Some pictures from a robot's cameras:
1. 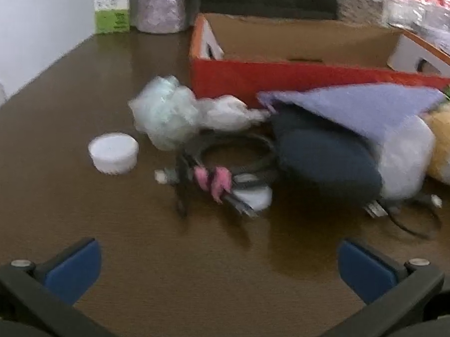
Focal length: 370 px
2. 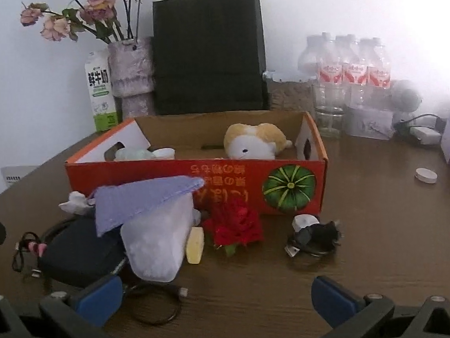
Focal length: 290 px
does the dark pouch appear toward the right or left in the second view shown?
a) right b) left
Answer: b
